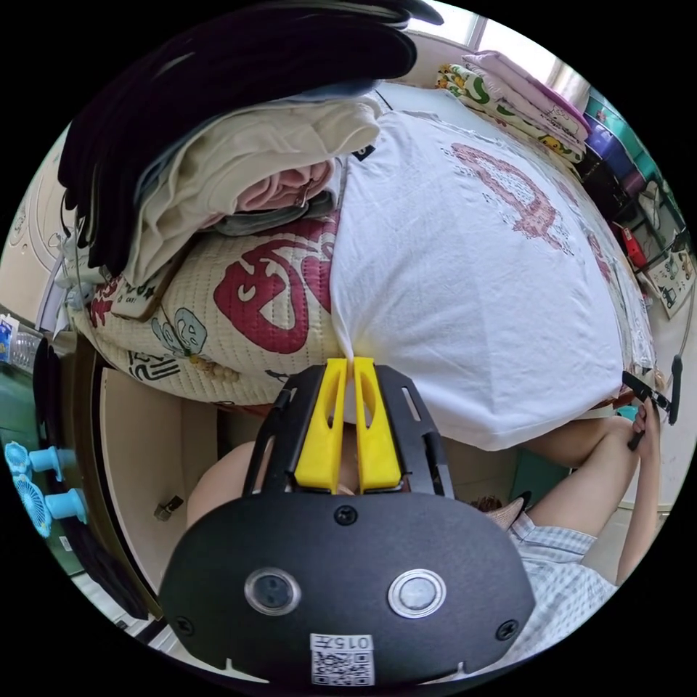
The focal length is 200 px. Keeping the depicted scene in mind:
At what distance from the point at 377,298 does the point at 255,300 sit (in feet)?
0.442

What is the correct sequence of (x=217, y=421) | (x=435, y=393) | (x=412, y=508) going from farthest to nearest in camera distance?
(x=217, y=421), (x=435, y=393), (x=412, y=508)

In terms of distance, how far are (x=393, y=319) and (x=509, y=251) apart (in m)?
0.238

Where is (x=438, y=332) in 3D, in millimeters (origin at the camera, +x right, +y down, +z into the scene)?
(95, -25, 208)

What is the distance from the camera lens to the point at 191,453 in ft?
1.442

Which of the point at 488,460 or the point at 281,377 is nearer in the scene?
the point at 281,377

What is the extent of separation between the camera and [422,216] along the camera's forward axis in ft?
0.783

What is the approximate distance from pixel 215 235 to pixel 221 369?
200mm

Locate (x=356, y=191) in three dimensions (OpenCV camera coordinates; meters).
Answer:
(0.009, -0.254, 0.255)

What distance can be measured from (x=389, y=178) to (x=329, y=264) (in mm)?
230

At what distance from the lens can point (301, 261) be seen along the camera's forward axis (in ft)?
0.718

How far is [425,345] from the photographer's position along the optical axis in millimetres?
208

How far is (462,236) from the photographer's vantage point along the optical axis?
233mm

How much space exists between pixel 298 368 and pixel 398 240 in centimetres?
20.0

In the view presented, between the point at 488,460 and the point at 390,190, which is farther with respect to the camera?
the point at 488,460

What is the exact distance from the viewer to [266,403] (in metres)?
0.392

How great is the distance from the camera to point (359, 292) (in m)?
0.210

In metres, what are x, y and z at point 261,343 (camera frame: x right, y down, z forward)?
(-0.099, -0.014, 0.214)

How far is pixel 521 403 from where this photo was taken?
0.194 m

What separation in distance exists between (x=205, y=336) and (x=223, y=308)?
0.041 metres

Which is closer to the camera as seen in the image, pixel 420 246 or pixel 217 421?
pixel 420 246

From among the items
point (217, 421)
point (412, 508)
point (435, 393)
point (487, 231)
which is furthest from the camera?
point (217, 421)

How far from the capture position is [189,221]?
0.125 meters
